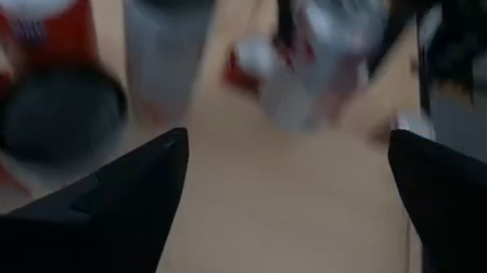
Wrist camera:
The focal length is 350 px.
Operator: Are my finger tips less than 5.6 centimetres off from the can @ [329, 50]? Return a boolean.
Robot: False
